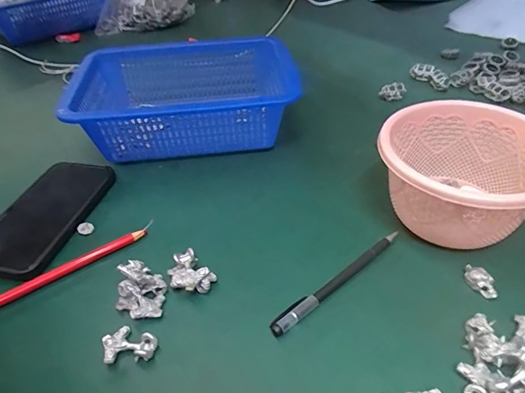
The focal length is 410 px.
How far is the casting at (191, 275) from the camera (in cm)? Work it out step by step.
Edge pixels: (167, 273), (215, 274)
Actual size across the view ≈ 4.1 cm
Size in the image = √((215 − 167)² + (274 − 273)²) = 48 px
Distance = focal length × actual size ÷ size in the image = 410 × 4.1 ÷ 48 = 35.0 cm
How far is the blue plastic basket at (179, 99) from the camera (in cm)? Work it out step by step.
Edge pixels: (55, 110), (302, 89)
Actual size across the view ≈ 31.2 cm
Size in the image = √((302 − 55)² + (110 − 89)²) = 248 px
Distance = focal length × actual size ÷ size in the image = 410 × 31.2 ÷ 248 = 51.6 cm
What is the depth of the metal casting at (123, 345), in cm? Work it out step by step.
Edge pixels: (102, 344), (157, 344)
Actual size across the view ≈ 4.2 cm
Size in the image = 157 − 102 = 55 px
Distance = focal length × actual size ÷ size in the image = 410 × 4.2 ÷ 55 = 31.3 cm
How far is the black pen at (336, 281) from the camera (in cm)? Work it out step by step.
Edge pixels: (271, 332), (398, 231)
Actual size across the view ≈ 13.8 cm
Size in the image = √((398 − 271)² + (332 − 231)²) = 162 px
Distance = focal length × actual size ÷ size in the image = 410 × 13.8 ÷ 162 = 34.9 cm
